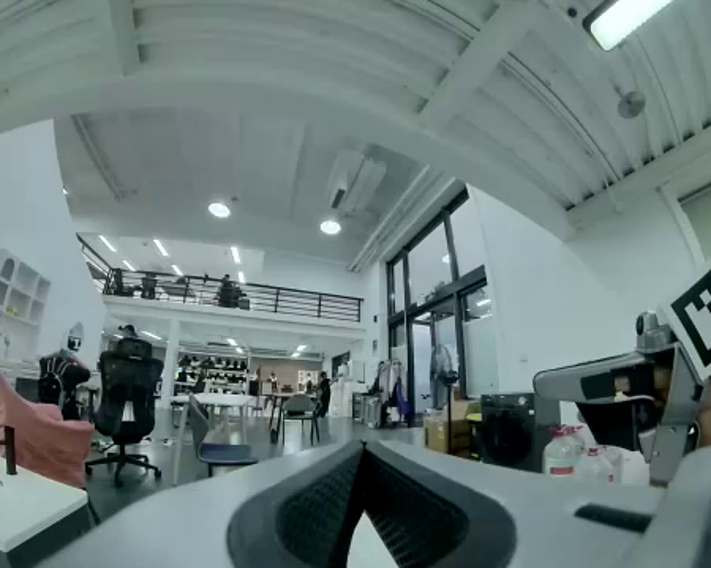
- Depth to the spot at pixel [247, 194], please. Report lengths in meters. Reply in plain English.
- Roughly 5.74 m from the viewpoint.
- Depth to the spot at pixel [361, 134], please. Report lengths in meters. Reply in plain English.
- Roughly 1.39 m from the viewpoint.
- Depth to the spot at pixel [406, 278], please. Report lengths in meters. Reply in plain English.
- Roughly 5.59 m from the viewpoint.
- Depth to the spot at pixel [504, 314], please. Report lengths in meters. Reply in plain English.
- Roughly 2.66 m from the viewpoint.
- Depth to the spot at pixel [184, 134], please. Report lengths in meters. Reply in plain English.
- Roughly 4.14 m from the viewpoint.
